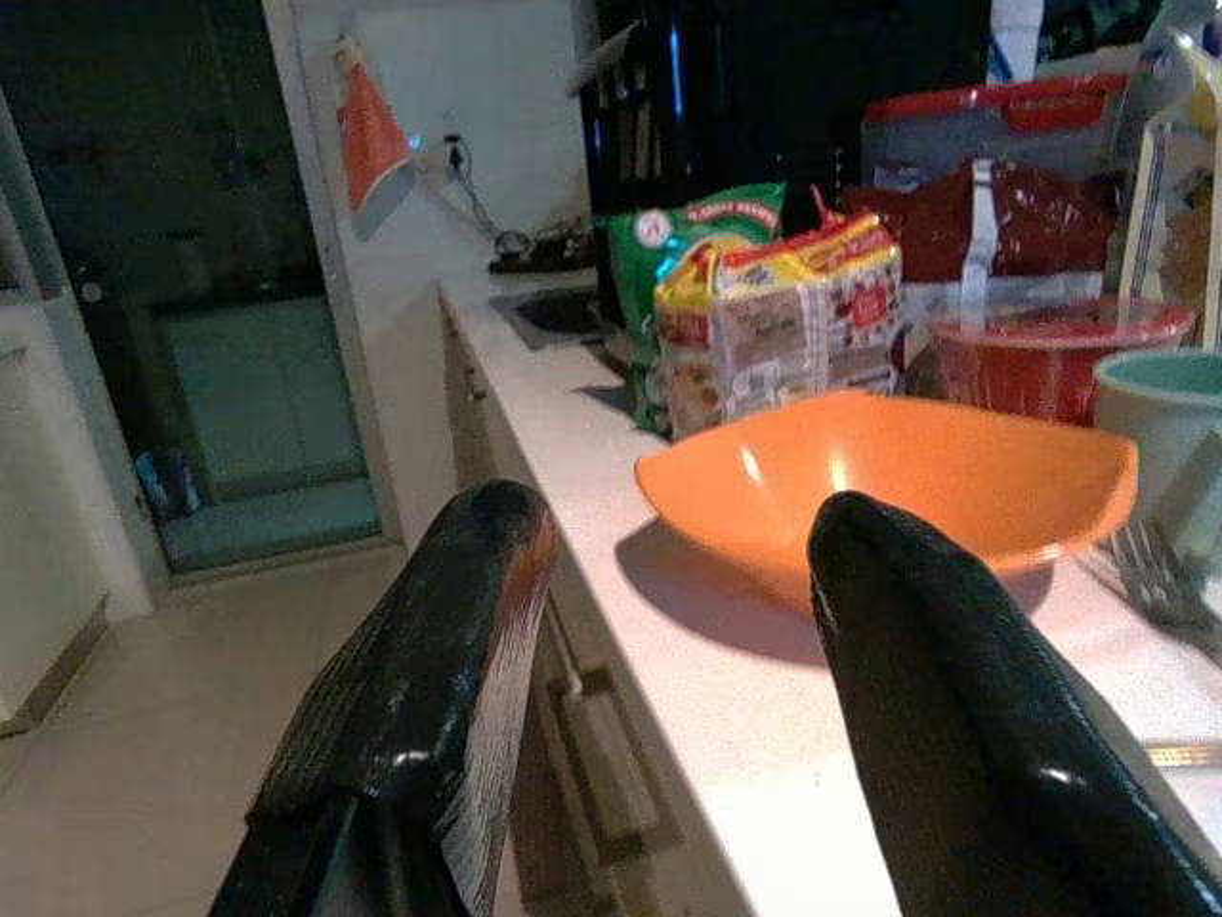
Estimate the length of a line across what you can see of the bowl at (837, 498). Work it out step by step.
Physical span ≈ 18.8 cm
Opposite edges: (673, 528), (1133, 445)
Apparent span = √((1133 - 673)² + (528 - 445)²) = 467 px
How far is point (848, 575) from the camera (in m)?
0.091
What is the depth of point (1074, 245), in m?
0.498
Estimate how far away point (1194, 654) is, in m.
0.283
